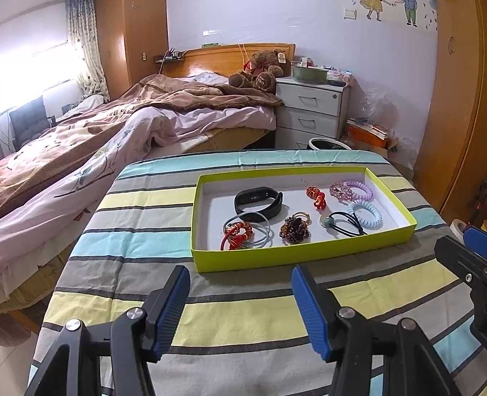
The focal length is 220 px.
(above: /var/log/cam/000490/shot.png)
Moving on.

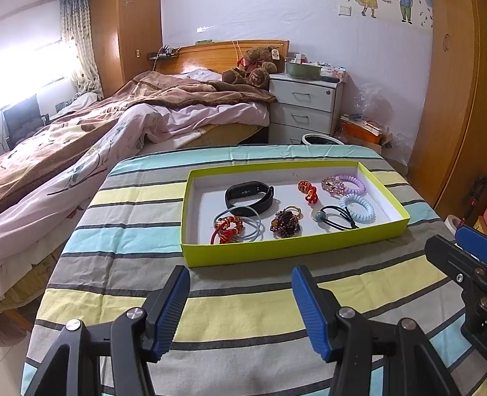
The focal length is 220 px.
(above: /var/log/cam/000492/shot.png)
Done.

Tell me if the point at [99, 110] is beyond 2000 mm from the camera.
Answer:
no
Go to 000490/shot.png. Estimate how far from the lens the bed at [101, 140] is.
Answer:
about 754 mm
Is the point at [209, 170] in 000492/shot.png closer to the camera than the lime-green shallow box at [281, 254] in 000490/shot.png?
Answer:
no
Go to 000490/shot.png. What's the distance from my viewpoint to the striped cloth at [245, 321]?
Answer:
about 176 mm
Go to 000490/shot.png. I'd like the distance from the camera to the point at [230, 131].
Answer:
about 1029 mm
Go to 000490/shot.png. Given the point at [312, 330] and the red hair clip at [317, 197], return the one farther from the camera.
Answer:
the red hair clip at [317, 197]
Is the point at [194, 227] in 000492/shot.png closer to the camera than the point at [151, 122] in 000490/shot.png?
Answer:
yes
